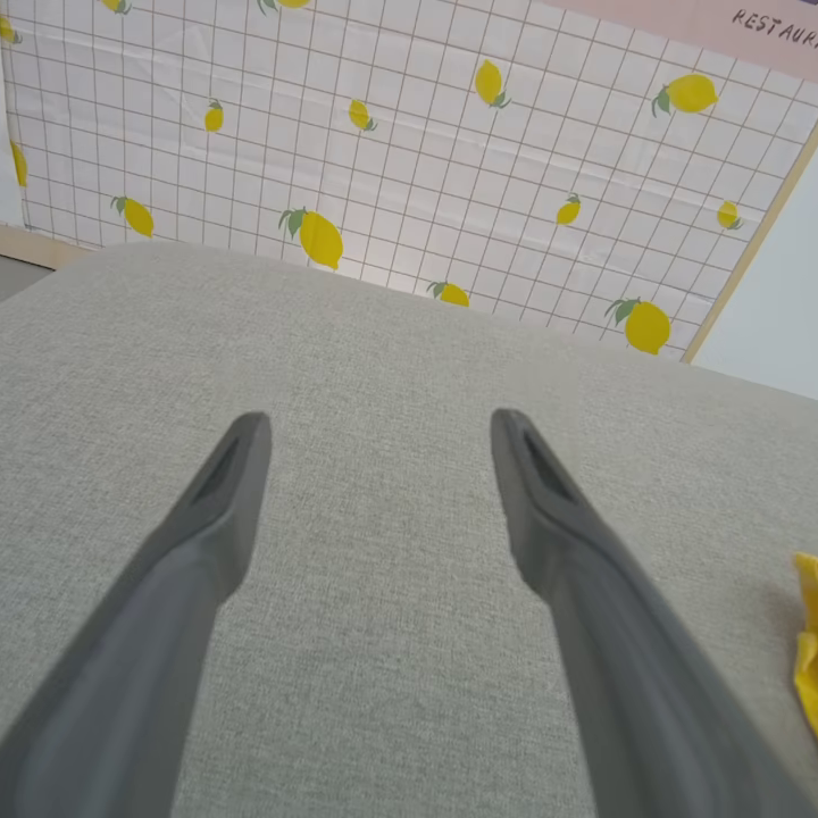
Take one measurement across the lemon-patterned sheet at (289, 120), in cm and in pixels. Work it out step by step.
Physical span ≈ 124.8 cm
Endpoints: (6, 66), (766, 211)
Span in the image = √((766 - 6)² + (211 - 66)²) = 774 px
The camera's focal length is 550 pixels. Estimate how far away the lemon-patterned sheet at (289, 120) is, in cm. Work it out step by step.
Depth = focal length · physical span / span in the image = 550 · 124.8 / 774 = 88.7 cm
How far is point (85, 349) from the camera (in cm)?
31.9
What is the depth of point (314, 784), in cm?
16.3
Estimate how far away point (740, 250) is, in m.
0.873
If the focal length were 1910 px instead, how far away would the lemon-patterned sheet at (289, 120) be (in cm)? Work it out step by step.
Depth = focal length · physical span / span in the image = 1910 · 124.8 / 774 = 308.0 cm
